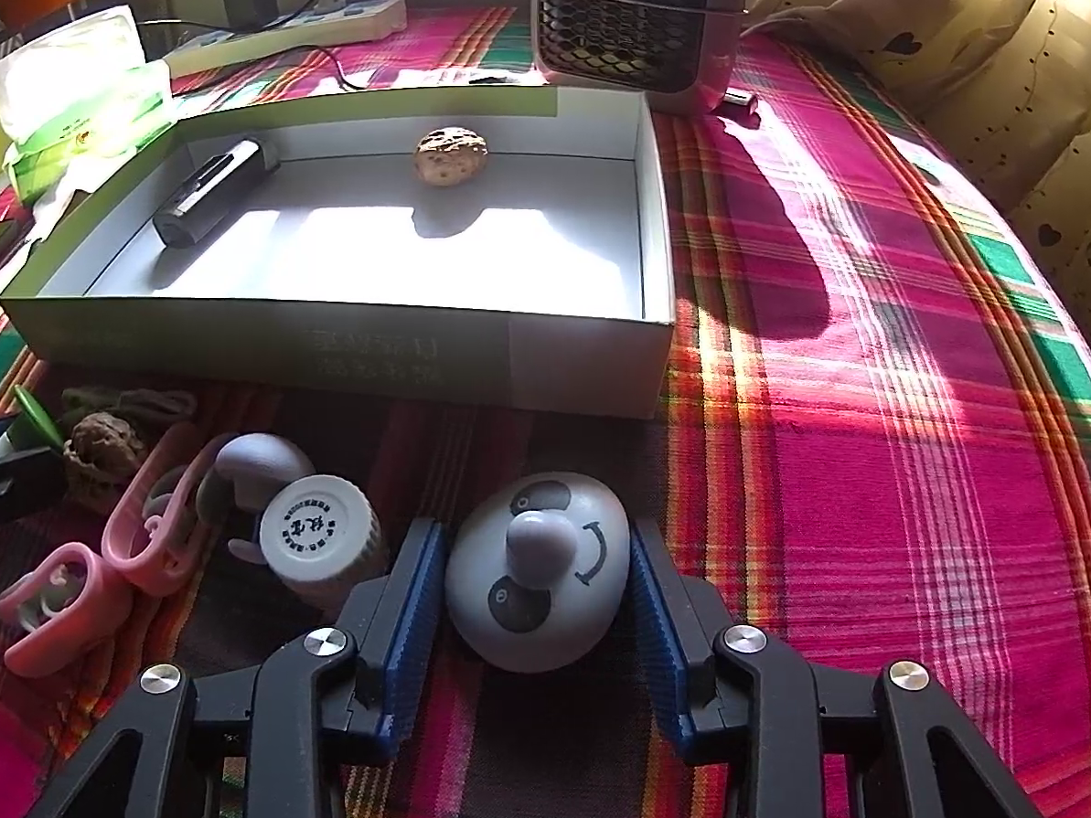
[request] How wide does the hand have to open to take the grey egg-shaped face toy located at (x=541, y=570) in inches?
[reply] I'd put it at 1.4 inches.
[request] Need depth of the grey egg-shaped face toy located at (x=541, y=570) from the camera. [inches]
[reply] That's 3.9 inches.
